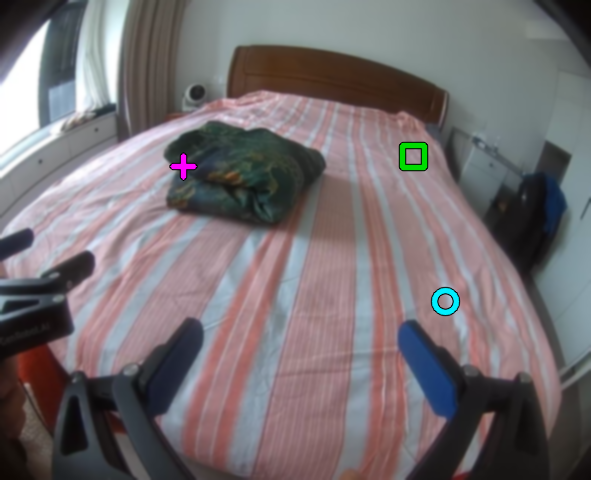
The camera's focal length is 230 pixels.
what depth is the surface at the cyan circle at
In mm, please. 323 millimetres
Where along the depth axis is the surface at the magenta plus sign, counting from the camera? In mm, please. 402 millimetres
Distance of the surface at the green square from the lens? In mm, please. 1153 millimetres
